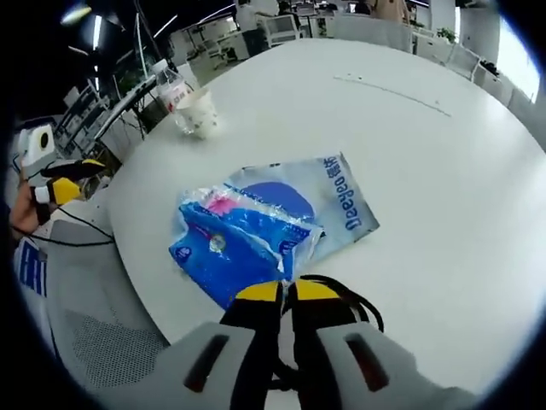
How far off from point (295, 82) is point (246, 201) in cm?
34.4

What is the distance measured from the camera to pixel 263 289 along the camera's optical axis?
90mm

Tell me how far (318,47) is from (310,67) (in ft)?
1.020

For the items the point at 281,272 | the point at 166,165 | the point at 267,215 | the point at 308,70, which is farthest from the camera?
the point at 308,70

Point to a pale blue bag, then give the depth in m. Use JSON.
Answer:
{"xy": [336, 200], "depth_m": 0.174}

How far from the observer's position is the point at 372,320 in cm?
12.1

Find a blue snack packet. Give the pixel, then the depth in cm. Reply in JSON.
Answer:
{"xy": [243, 243], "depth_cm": 14.1}

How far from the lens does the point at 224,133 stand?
300 millimetres

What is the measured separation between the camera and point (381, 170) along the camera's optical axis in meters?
0.196

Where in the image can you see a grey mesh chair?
(102, 341)

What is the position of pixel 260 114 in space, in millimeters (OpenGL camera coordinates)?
(-38, 158, -307)

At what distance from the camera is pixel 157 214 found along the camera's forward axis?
0.783 feet

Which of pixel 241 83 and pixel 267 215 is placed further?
pixel 241 83

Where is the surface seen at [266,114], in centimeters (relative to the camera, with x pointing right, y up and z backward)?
(-2.7, 15.8, -30.4)

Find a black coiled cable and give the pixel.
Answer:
[354,299]

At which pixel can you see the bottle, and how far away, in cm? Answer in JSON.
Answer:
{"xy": [171, 86], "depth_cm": 24.0}

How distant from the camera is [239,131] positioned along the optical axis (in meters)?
0.292

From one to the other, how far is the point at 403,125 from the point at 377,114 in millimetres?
49

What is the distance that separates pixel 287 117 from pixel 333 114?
79 mm

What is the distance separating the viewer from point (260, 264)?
13.2 centimetres

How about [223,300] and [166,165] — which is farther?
[166,165]

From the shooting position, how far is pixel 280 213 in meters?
0.159
